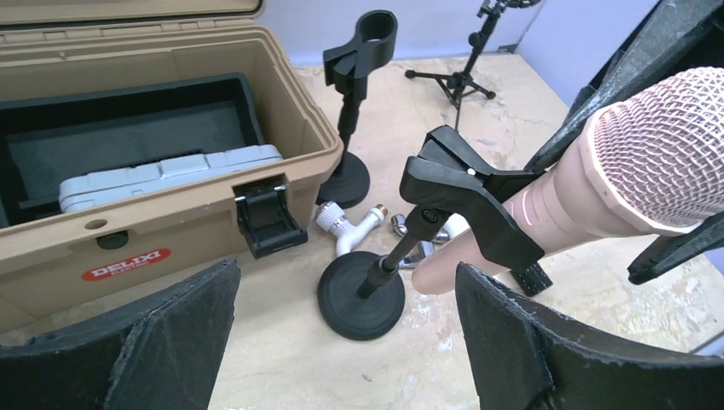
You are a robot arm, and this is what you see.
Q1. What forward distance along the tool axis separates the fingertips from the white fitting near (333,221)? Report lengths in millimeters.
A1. roughly 236 millimeters

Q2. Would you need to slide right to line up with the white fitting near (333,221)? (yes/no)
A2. no

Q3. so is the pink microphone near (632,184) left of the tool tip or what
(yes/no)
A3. no

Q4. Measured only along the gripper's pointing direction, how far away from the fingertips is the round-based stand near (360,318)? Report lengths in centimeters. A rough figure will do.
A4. roughly 12 centimeters

